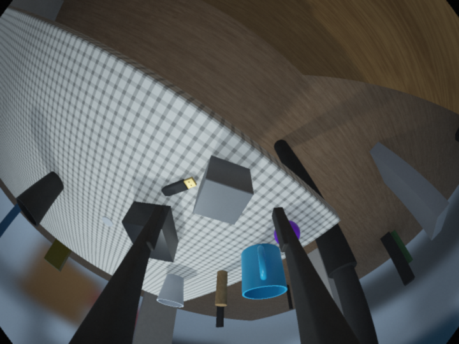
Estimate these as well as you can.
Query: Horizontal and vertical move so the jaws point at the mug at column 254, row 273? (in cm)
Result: 4.6 cm to the right and 17.8 cm down.
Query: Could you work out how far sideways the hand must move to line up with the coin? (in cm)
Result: 22.4 cm to the left.
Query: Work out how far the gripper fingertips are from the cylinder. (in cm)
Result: 28.5 cm.
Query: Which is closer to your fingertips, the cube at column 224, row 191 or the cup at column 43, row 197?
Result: The cube.
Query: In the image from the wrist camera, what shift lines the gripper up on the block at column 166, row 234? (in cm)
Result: 7.7 cm to the left and 10.6 cm down.
